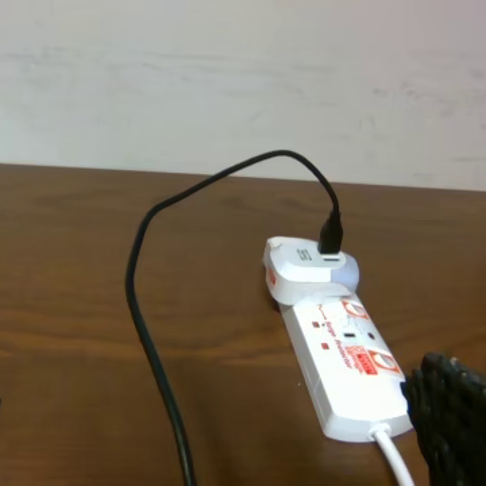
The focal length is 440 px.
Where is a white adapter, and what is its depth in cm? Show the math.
Pixel: (350, 366)
Opposite edges: (301, 240), (377, 439)
Apparent size = sqrt((377 - 301)^2 + (439 - 240)^2) = 213 px
Physical size: about 15.5 cm
Distance from the camera = focal length * physical size / apparent size = 440 * 15.5 / 213 = 32.0 cm
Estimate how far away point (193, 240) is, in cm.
46.3
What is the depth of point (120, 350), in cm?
32.6
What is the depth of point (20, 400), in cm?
28.2
